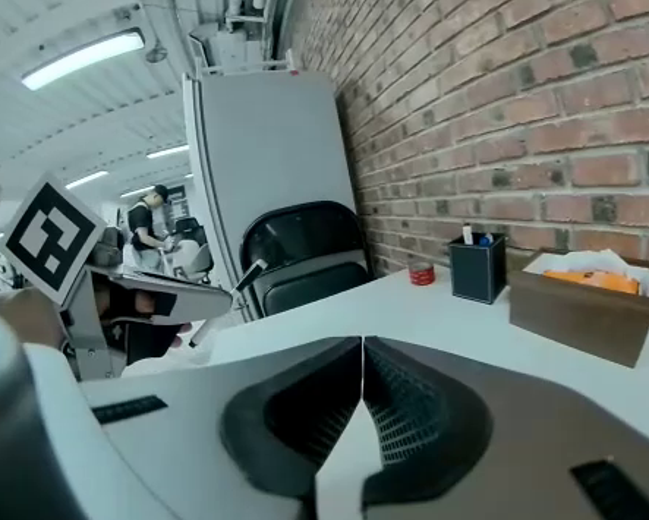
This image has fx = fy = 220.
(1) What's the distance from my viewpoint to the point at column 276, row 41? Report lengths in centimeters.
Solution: 161 cm
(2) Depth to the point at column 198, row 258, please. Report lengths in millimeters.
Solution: 2587 mm
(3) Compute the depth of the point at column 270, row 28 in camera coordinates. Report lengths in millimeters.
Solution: 1359 mm
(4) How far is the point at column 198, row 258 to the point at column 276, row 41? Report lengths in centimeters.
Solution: 253 cm
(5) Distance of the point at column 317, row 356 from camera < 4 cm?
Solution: nope
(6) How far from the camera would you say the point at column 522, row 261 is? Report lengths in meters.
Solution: 0.34 m
